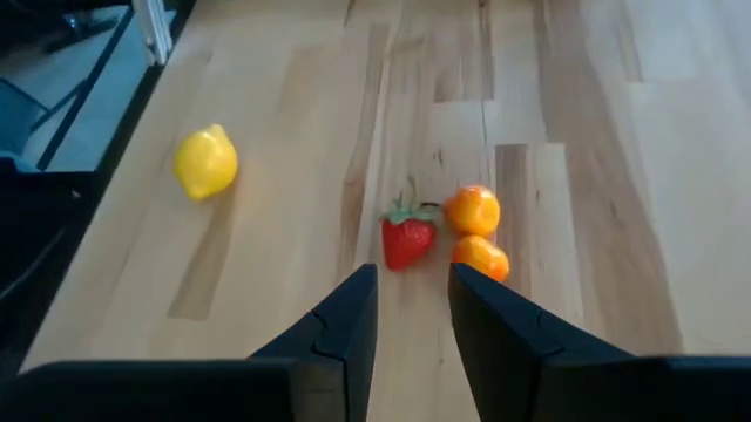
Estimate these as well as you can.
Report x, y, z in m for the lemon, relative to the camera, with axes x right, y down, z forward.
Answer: (-0.123, -0.033, 0.264)
